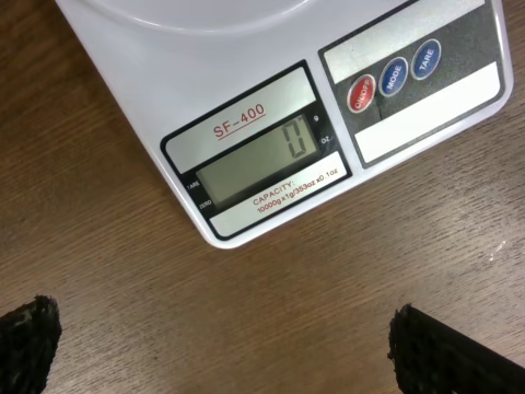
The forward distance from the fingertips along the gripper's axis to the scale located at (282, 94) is 7.8 cm.
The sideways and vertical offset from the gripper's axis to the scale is 2.2 cm to the right and 4.6 cm up.
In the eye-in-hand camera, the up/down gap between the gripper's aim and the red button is 4.6 cm up.
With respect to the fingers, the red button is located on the right.
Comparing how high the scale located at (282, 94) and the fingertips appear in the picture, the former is higher.
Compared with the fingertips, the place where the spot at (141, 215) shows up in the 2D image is higher.
